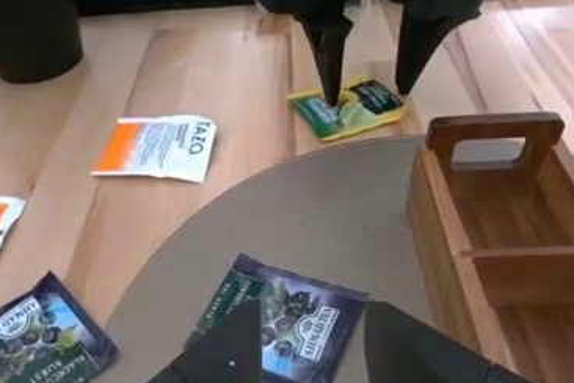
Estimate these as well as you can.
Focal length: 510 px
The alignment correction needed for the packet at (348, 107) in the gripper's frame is 4.7 centimeters to the right and 1.0 centimeters up.
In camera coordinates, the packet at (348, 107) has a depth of 38.5 centimeters.
